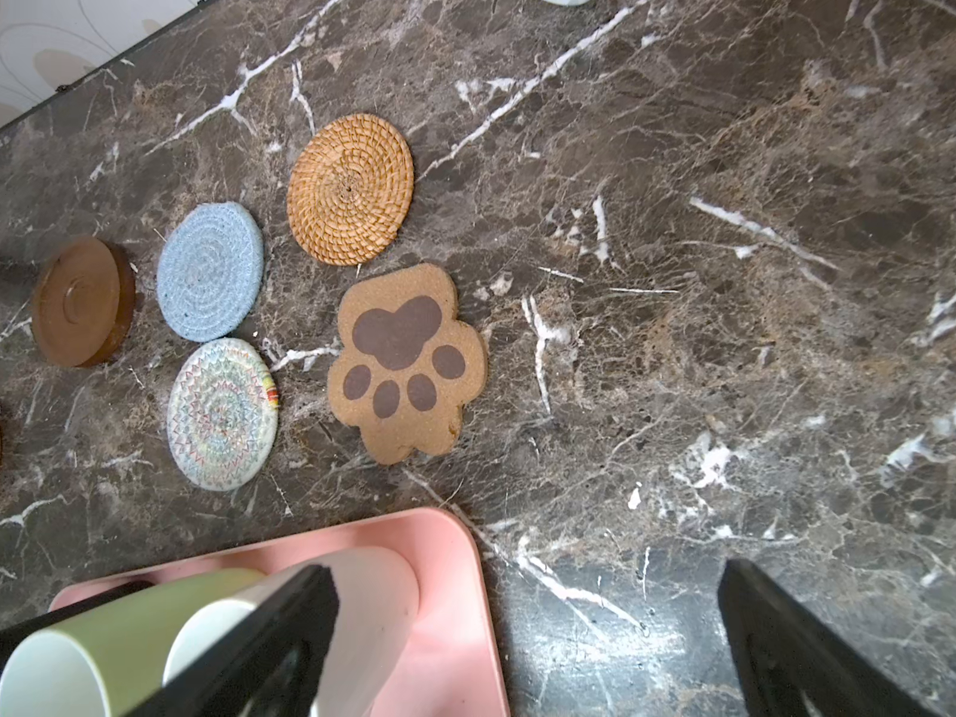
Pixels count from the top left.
Sharing only one half of the picture, right or left, which half would mostly leave out the light green cup at x=100, y=680? Answer: right
Suppose another picture is butted against this photo's left edge. Is the light green cup at x=100, y=680 nearer that shared border than the opposite edge? Answer: yes
